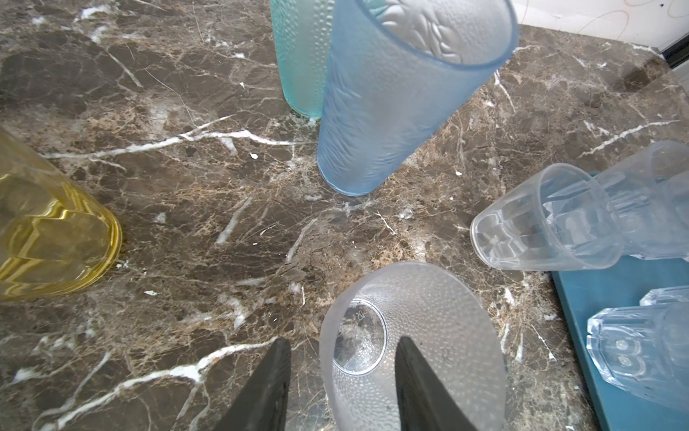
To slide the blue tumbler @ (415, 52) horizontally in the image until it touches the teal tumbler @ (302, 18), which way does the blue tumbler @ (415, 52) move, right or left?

left

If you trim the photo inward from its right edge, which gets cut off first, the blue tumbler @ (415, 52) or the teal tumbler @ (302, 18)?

the blue tumbler

